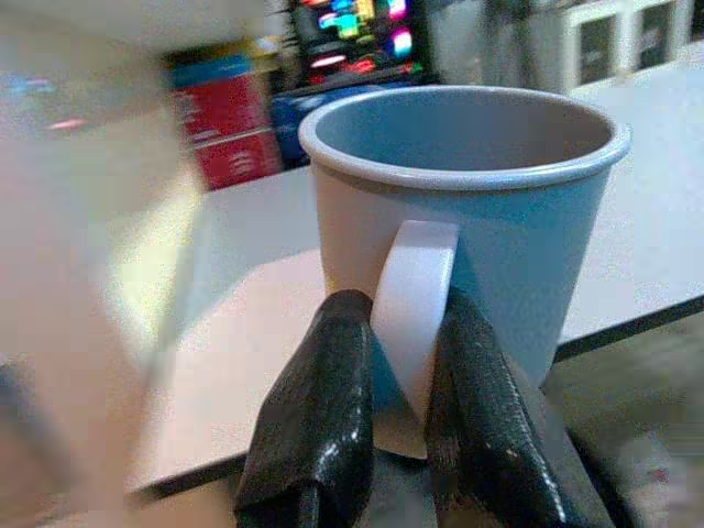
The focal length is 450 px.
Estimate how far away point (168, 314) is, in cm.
40.0
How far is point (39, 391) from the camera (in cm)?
33.6
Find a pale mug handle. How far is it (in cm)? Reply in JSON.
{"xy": [414, 281], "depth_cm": 8.0}
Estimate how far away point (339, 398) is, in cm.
6.2
